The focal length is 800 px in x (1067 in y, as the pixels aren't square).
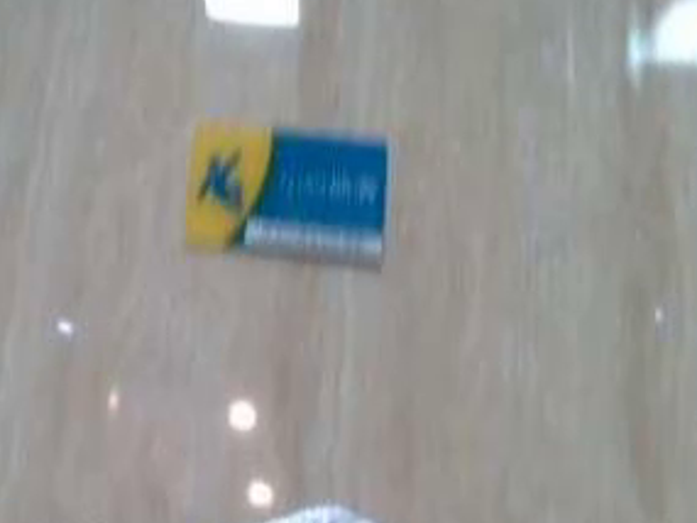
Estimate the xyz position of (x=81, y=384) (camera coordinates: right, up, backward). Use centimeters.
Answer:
(-15.2, -5.2, -43.4)

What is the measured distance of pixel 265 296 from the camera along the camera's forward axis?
45.7 cm

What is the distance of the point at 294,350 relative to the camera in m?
0.449

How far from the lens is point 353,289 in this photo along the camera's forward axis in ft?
1.517

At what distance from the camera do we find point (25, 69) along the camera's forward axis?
19.51 inches

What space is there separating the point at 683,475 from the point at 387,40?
0.254 meters

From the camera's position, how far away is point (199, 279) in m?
0.458

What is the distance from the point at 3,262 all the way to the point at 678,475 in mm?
390

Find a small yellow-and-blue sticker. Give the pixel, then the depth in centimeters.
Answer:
(289, 194), 47.6 centimeters

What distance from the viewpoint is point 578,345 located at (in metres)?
0.461

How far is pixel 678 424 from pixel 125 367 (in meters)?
0.304

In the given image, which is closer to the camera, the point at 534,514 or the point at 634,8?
the point at 534,514

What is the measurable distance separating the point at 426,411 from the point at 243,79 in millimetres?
191

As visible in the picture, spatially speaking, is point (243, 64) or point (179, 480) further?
point (243, 64)

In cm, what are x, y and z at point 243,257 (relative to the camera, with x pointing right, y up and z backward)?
(-6.2, 0.2, -46.4)

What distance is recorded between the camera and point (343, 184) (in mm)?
480

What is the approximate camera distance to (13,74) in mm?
494

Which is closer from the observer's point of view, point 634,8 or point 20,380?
point 20,380
